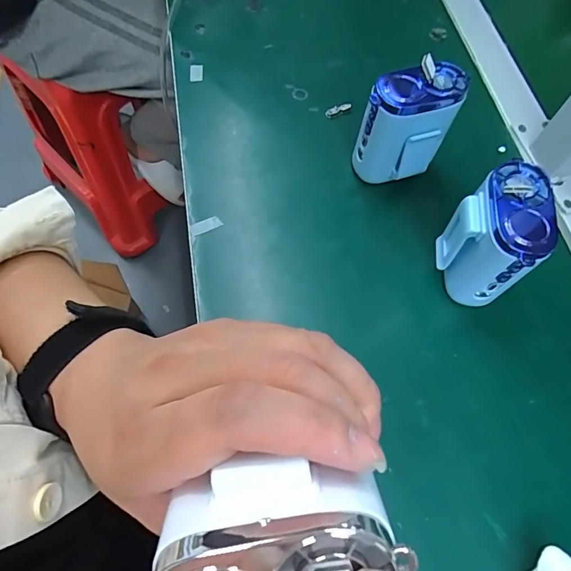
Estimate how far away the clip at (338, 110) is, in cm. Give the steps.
Edge pixels: (325, 115), (351, 105)
Actual size ≈ 2.6 cm
Apparent size = √((351 - 325)² + (115 - 105)²) = 28 px
Focal length ≈ 430 px
Distance from the camera = focal length × actual size / apparent size = 430 × 2.6 / 28 = 39.9 cm
